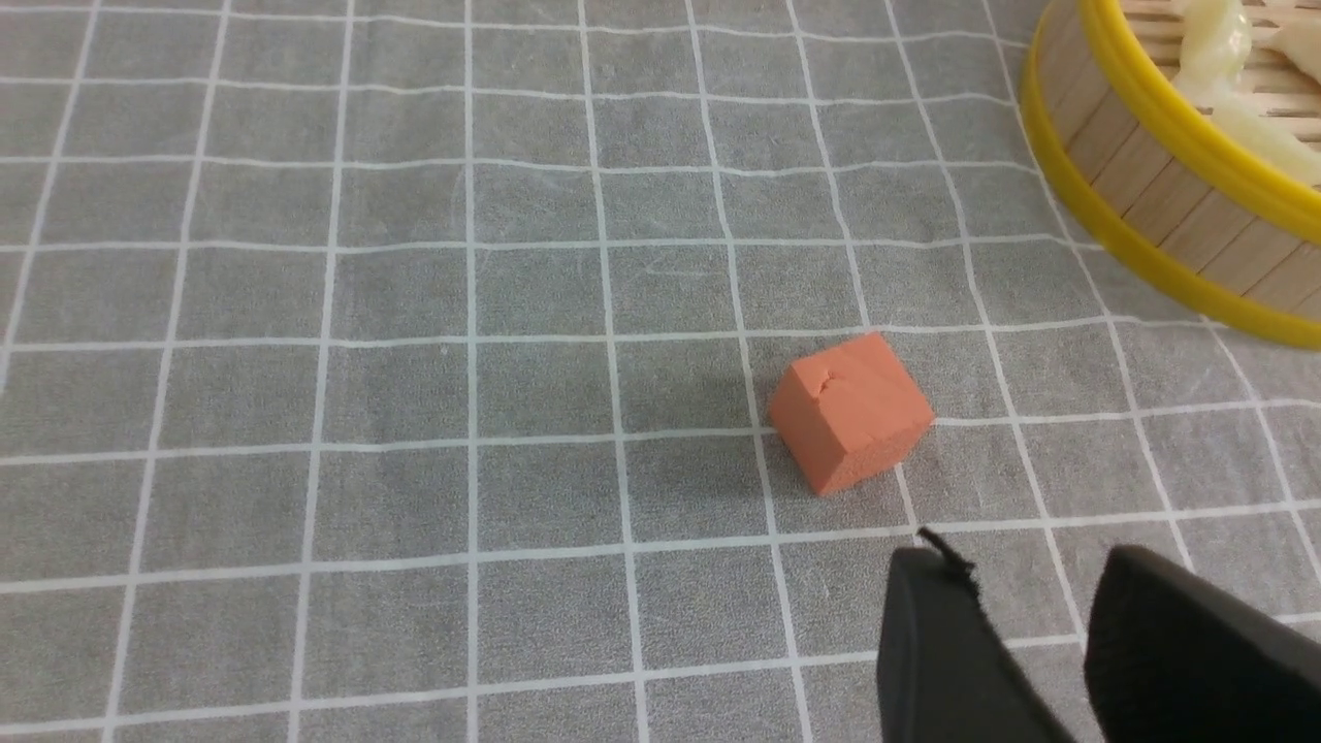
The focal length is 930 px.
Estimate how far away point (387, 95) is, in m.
0.375
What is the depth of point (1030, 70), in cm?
42.0
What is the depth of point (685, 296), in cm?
34.8
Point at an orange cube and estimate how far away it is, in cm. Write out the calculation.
Position in the image: (850, 409)
Edges: (788, 448), (907, 374)
Span in pixels = sqrt((907 - 788)**2 + (448 - 374)**2) = 140 px
Real span ~ 4.6 cm
Depth = focal length * real span / span in pixels = 930 * 4.6 / 140 = 30.6 cm
